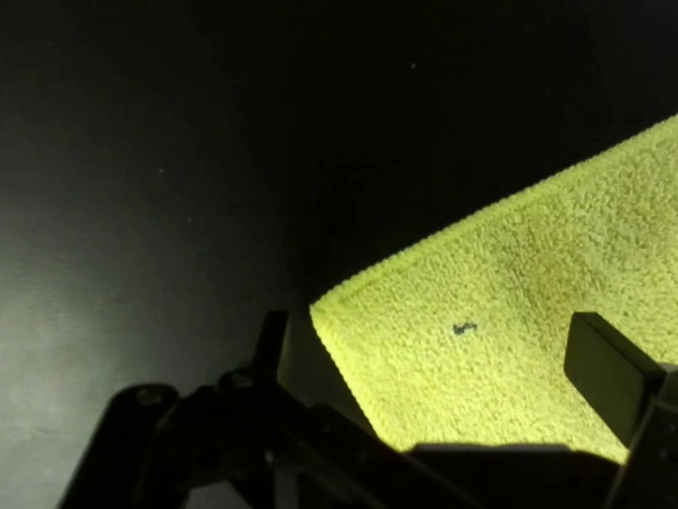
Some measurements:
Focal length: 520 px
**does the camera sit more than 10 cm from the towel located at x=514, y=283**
yes

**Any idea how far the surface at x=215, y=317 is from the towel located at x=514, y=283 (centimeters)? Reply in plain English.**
Measured point to point, the surface at x=215, y=317 and the towel located at x=514, y=283 are 10.6 cm apart.

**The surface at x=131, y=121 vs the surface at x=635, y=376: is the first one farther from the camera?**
yes

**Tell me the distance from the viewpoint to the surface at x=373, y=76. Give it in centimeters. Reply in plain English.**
The camera's distance to the surface at x=373, y=76 comes out to 16.6 cm.

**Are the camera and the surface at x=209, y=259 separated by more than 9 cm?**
yes

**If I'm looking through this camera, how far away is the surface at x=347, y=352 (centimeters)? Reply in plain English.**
From the viewpoint of this photo, the surface at x=347, y=352 is 18.5 cm away.

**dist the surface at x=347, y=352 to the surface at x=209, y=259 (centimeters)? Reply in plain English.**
Taking depth into account, the surface at x=347, y=352 and the surface at x=209, y=259 are 5.8 cm apart.

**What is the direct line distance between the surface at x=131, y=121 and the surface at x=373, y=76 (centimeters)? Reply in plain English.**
From the surface at x=131, y=121 to the surface at x=373, y=76 it is 7.7 cm.

